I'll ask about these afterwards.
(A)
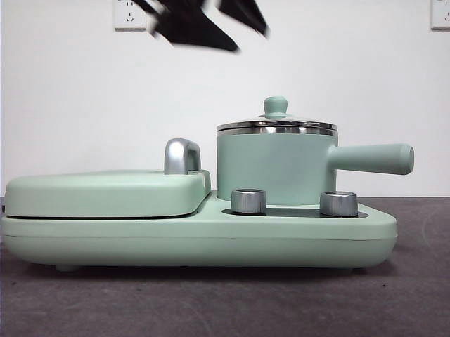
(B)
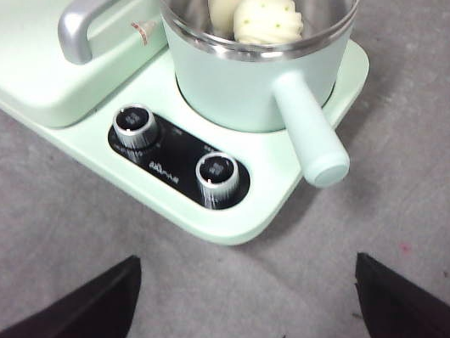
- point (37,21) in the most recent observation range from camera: 0.37 metres.
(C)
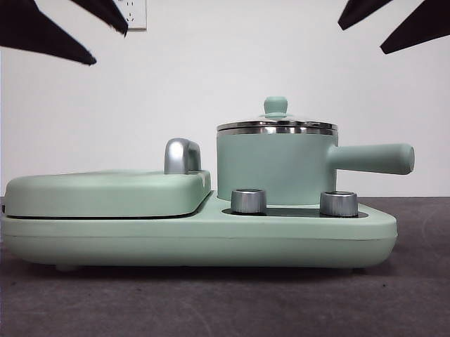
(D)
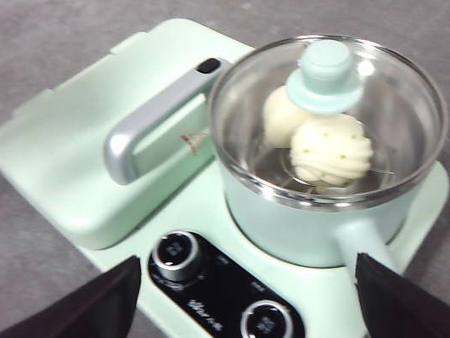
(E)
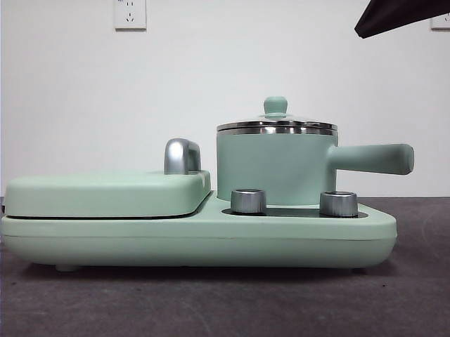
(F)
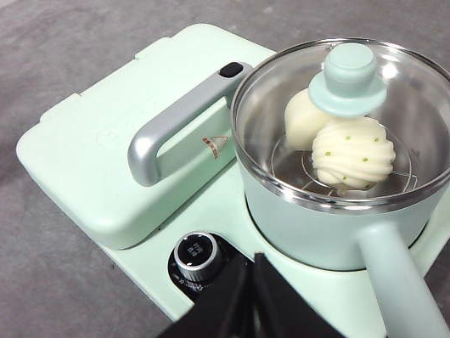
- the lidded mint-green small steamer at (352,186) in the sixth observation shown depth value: 0.26 metres.
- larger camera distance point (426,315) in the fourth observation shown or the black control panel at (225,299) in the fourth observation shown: The black control panel at (225,299) in the fourth observation shown.
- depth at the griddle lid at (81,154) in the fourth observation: 0.33 metres.
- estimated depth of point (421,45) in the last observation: 0.52 metres.
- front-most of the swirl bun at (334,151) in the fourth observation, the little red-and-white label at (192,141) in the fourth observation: The swirl bun.
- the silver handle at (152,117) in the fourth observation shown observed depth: 0.30 metres.
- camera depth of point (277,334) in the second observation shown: 0.30 metres.
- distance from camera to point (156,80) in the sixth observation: 0.40 metres.
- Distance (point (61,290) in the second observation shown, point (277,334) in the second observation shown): 0.18 metres.
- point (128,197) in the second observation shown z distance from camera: 0.37 metres.
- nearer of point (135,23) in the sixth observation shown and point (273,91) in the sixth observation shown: Point (273,91) in the sixth observation shown.
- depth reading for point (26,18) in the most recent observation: 0.71 metres.
